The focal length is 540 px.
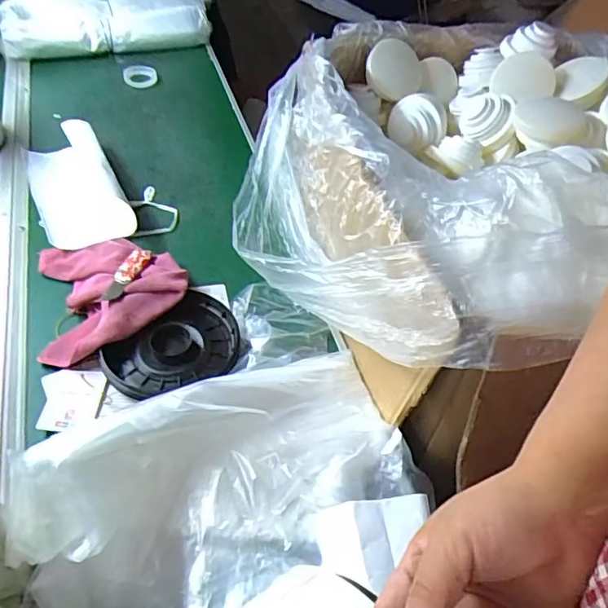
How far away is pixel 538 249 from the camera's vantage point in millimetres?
425

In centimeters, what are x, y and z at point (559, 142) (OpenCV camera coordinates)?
(33.7, -21.3, 71.2)

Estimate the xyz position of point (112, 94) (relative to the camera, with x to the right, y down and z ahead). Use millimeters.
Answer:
(-338, -368, 951)

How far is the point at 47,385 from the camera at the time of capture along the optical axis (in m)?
0.55

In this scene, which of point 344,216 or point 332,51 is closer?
point 344,216

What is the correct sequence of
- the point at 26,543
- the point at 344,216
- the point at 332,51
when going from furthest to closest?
1. the point at 332,51
2. the point at 344,216
3. the point at 26,543

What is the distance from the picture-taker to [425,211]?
0.49 m

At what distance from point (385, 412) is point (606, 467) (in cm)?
28.9

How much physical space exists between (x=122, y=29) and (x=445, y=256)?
92.2 cm

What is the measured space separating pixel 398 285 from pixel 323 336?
180 millimetres

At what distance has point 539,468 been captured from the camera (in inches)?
10.65

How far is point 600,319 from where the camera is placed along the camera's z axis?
31.4 cm

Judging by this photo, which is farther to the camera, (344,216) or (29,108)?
(29,108)

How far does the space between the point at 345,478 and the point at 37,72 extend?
920 millimetres

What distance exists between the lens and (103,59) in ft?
3.30

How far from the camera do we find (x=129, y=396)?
0.53m

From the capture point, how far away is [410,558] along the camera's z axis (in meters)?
0.28

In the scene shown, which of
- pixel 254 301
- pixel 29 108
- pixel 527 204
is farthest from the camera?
pixel 29 108

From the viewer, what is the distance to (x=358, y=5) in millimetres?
2253

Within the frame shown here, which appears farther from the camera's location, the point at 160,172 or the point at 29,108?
the point at 29,108

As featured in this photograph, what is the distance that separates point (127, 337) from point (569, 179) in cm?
44.9

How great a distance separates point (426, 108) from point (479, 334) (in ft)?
1.61

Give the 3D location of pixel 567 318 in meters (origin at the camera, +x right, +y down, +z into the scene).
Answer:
(0.203, 0.011, 0.415)
